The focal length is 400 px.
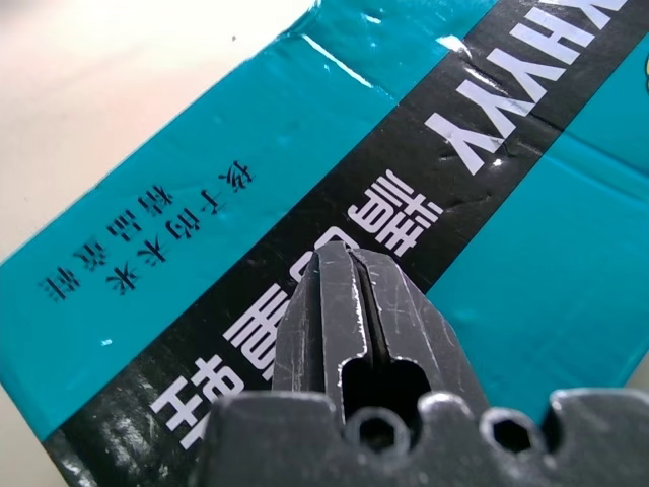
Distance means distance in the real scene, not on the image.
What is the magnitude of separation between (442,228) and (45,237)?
0.123 m

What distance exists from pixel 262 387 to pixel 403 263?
50 millimetres

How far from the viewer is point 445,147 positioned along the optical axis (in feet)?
0.405

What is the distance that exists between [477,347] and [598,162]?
0.068m

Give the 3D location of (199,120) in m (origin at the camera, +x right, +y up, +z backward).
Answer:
(-0.041, 0.041, -0.135)

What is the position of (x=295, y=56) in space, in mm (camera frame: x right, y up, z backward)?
(-9, 64, -139)

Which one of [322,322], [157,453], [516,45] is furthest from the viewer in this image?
[516,45]

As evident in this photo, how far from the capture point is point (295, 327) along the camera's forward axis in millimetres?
69

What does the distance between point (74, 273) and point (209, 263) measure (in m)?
0.040

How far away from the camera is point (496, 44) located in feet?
0.450

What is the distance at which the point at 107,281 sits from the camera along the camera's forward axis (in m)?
0.114

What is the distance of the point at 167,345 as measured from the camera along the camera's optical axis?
0.359 feet

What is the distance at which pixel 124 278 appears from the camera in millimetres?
114

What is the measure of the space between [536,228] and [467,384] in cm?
6.9

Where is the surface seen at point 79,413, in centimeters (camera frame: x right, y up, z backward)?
(-6.3, -4.5, -10.3)

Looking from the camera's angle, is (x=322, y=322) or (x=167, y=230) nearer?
(x=322, y=322)

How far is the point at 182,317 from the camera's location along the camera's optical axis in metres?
0.111

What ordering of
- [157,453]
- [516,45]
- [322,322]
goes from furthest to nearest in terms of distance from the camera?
1. [516,45]
2. [157,453]
3. [322,322]

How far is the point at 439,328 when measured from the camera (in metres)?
0.068

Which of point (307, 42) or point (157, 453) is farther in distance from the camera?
point (307, 42)

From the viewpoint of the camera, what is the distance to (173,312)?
0.112 m
